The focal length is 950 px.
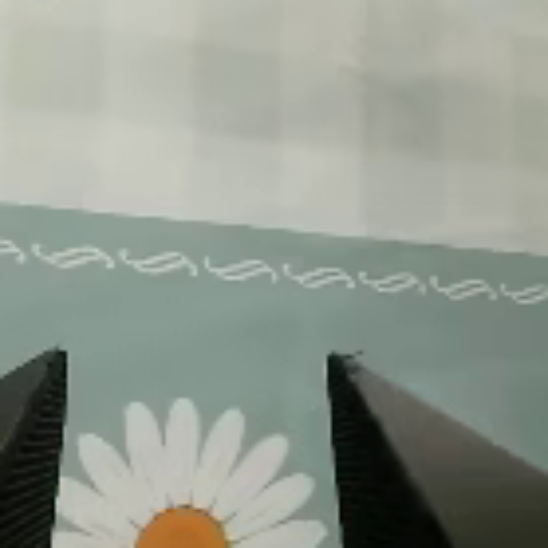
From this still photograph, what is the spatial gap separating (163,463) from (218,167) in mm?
122

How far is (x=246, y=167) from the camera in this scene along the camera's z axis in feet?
1.305

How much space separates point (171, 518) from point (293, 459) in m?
0.055

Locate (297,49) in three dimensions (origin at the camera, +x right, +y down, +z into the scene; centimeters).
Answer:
(1.0, -9.9, 41.5)

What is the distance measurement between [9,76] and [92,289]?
91 mm

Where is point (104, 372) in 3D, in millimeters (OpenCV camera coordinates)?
(-65, 38, 363)

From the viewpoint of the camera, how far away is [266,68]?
0.408m

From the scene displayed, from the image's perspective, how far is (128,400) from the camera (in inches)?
14.34

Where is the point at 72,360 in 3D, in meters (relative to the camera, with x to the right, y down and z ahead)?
(-0.077, 0.033, 0.359)

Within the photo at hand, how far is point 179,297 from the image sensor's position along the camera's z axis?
1.241 feet

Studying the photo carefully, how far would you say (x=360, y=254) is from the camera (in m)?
0.410

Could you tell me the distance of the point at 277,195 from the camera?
0.401m

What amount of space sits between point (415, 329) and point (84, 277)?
145 mm

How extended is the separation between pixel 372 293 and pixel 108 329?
0.116m

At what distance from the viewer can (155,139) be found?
0.385m

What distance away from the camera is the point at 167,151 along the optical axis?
0.386 metres

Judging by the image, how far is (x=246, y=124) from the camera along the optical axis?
401mm

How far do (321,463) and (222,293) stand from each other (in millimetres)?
79
